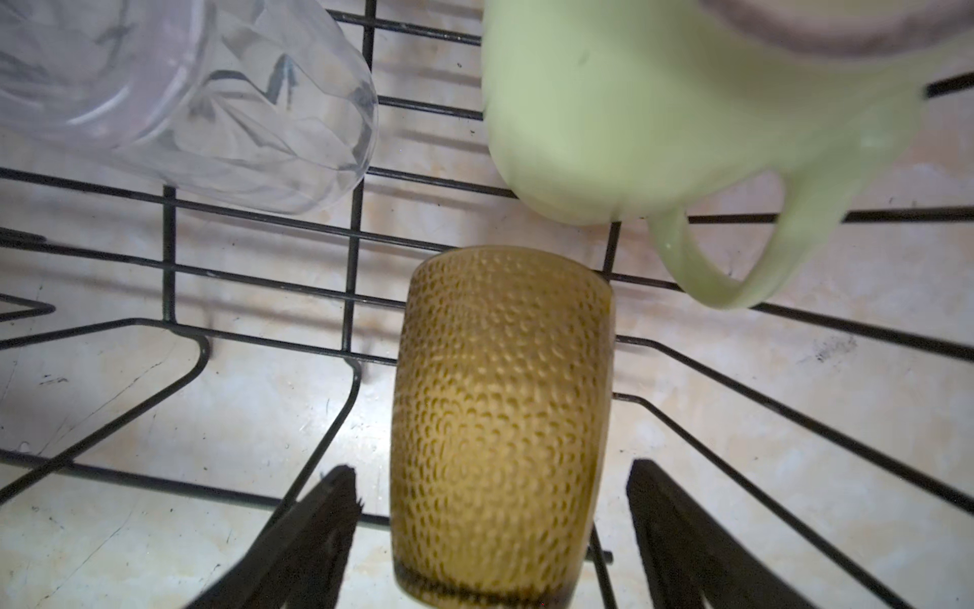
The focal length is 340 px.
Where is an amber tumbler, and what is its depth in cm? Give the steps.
Location: (501, 379)
Edges: (391, 419), (606, 439)
Apparent size = √((606 - 391)² + (439 - 419)²) = 216 px
Actual size ≈ 5.5 cm
Depth = focal length × actual size / apparent size = 340 × 5.5 / 216 = 8.7 cm
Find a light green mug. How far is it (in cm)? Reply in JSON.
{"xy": [658, 104], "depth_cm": 5.0}
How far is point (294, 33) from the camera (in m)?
0.085
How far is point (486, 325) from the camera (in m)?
0.084
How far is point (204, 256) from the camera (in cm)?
17.0
